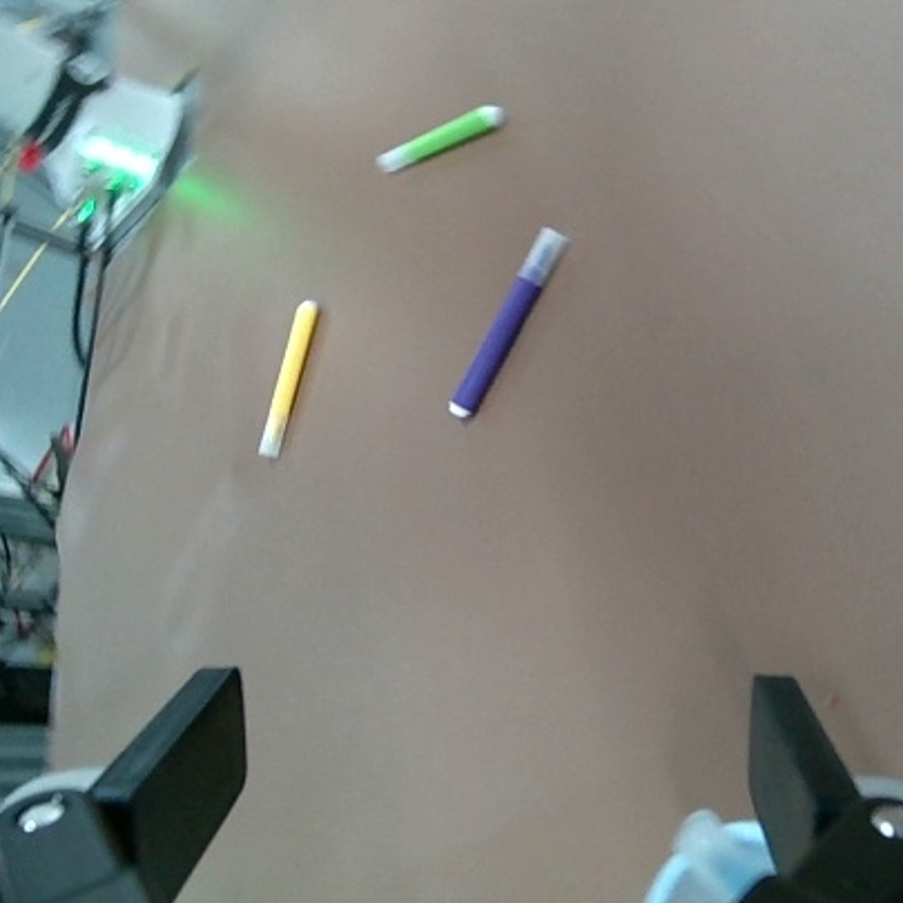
> Say the move that gets the fingers lined up with the marker at 549,244. Report lengths in mm. Tell me briefly.
Move 6 millimetres to the right and 100 millimetres up to align with the marker at 549,244.
> how far do I still have to push forward to be even with the marker at 549,244
Report lengths in mm. Tell me briefly.
Estimated 392 millimetres.
